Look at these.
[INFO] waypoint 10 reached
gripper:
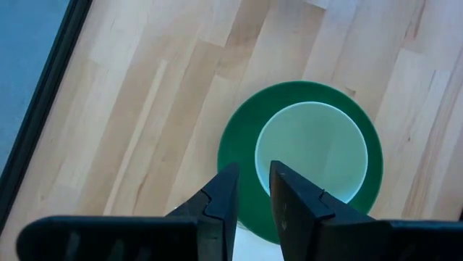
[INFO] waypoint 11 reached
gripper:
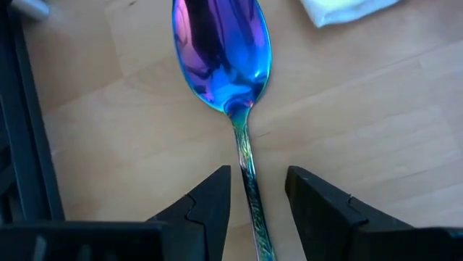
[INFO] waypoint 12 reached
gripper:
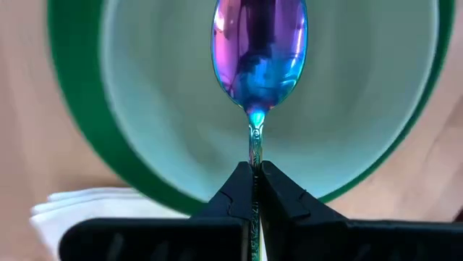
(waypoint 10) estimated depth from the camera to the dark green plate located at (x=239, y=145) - 368 mm.
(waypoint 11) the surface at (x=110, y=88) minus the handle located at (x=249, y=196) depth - 27 mm.
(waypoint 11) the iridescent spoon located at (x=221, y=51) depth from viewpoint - 103 mm.
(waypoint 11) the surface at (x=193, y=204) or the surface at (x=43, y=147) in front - The surface at (x=193, y=204).
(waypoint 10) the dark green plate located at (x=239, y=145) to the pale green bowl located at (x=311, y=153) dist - 118 mm.
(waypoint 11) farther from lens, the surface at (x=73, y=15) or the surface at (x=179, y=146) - The surface at (x=73, y=15).
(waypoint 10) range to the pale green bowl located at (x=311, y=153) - 377 mm.
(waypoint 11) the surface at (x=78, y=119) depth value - 133 mm.
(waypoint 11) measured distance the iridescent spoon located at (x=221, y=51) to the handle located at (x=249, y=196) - 65 mm.
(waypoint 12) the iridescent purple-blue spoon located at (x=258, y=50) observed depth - 100 mm.
